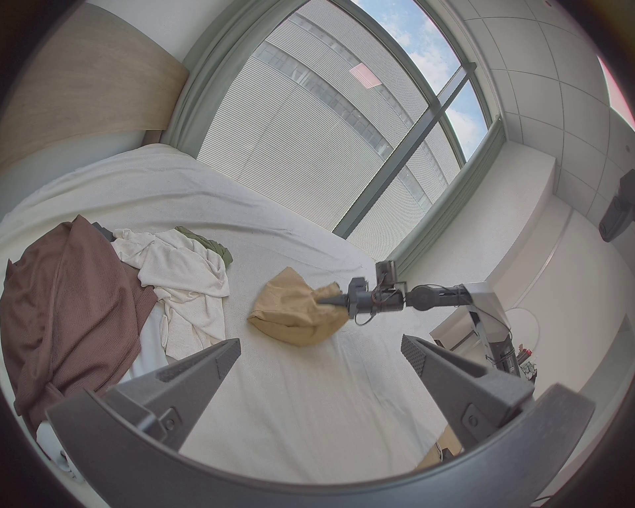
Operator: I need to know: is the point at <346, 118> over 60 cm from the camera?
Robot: Yes
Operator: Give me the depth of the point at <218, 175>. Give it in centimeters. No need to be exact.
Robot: 87 cm
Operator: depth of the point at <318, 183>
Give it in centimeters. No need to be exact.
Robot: 132 cm
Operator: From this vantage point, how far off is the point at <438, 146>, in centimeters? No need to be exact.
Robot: 130 cm
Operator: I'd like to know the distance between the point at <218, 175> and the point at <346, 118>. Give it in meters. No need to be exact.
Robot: 1.00 m
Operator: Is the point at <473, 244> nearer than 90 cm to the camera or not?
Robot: No
